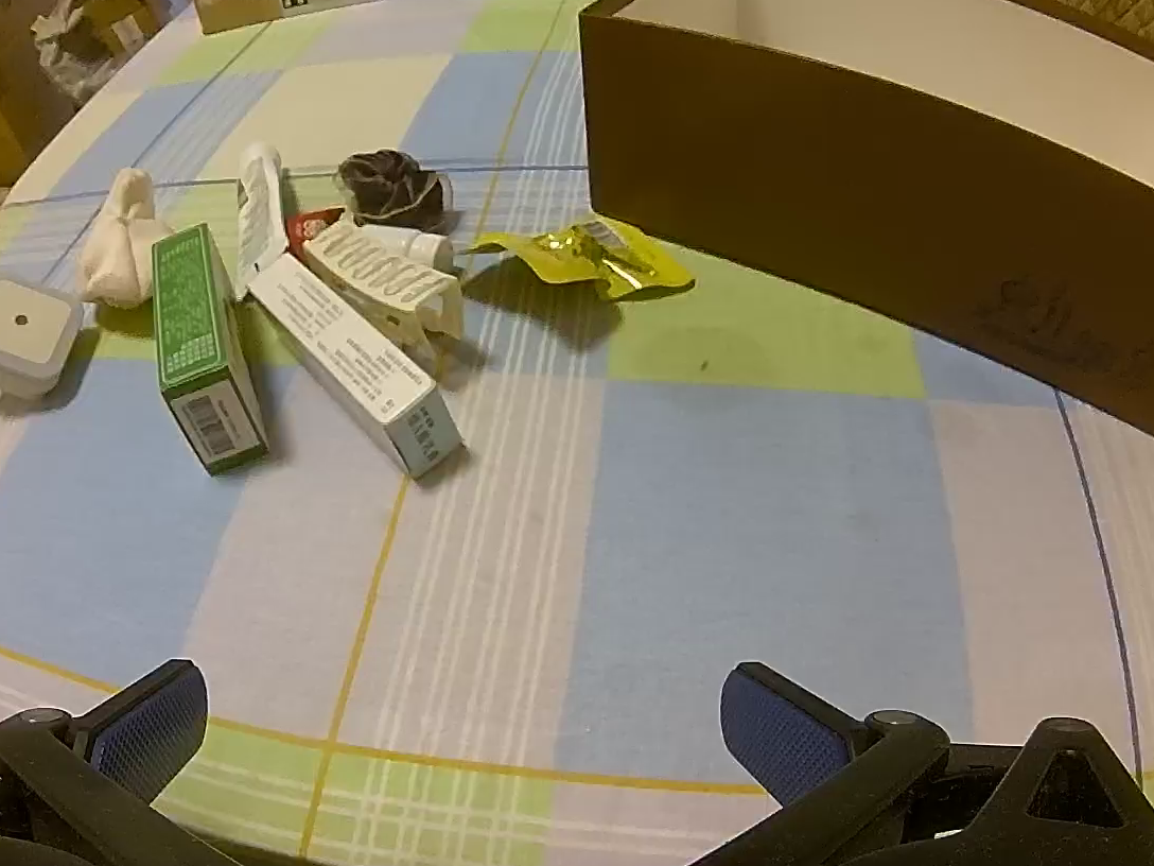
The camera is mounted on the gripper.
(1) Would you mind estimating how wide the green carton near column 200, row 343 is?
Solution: The real-world width of the green carton near column 200, row 343 is close to 1.4 in.
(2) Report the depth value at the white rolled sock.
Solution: The camera sees the white rolled sock at a depth of 15.1 in.
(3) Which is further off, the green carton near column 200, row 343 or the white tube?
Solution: Of the pair the green carton near column 200, row 343 and the white tube, the one farther out is the white tube.
